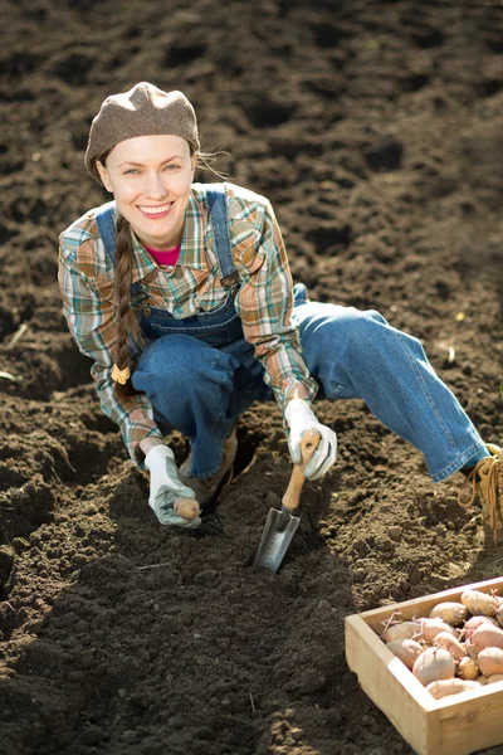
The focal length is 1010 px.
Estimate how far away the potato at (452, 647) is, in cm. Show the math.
Endpoints: (436, 636), (467, 656)
Real size ≈ 7.9 cm
Size in pixels = √((467 − 436)² + (656 − 636)²) = 37 px
Depth = focal length × real size / size in pixels = 1010 × 7.9 / 37 = 215.6 cm
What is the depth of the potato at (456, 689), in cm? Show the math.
Endpoints: (431, 695), (478, 681)
Real size ≈ 9.8 cm
Size in pixels = √((478 − 431)² + (695 − 681)²) = 49 px
Depth = focal length × real size / size in pixels = 1010 × 9.8 / 49 = 202.0 cm
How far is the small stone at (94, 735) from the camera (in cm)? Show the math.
Endpoints: (81, 735), (108, 735)
Real size ≈ 5.8 cm
Size in pixels = 108 − 81 = 27 px
Depth = focal length × real size / size in pixels = 1010 × 5.8 / 27 = 217.0 cm
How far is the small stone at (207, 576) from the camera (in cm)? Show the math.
Endpoints: (194, 581), (218, 573)
Real size ≈ 6.5 cm
Size in pixels = √((218 − 194)² + (581 − 573)²) = 25 px
Depth = focal length × real size / size in pixels = 1010 × 6.5 / 25 = 262.6 cm
